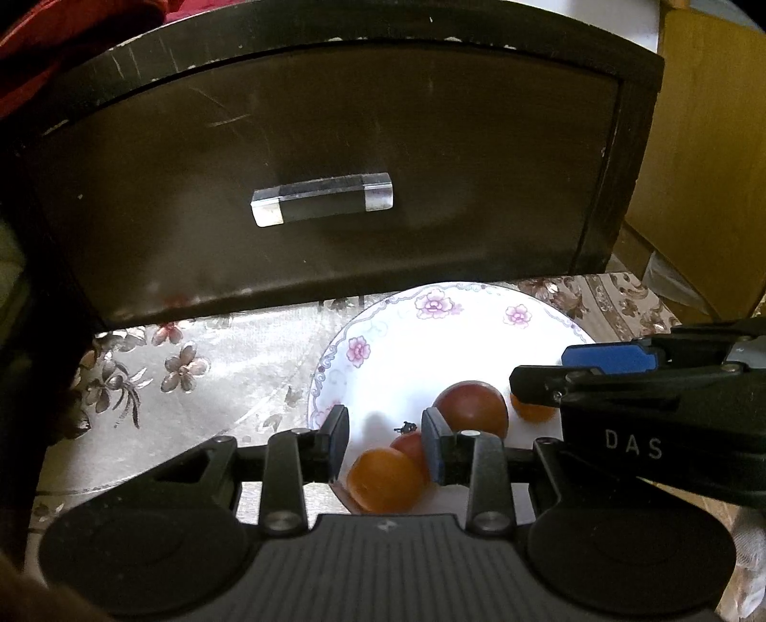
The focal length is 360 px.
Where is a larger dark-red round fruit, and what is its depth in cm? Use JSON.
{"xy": [469, 405], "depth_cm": 16.5}
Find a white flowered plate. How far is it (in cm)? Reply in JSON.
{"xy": [429, 338], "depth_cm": 23.7}
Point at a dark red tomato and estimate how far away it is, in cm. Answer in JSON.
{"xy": [408, 443], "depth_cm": 16.5}
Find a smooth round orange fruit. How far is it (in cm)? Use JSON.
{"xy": [384, 480], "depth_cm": 13.8}
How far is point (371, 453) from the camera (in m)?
0.146
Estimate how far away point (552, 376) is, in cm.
14.0
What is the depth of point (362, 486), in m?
0.138
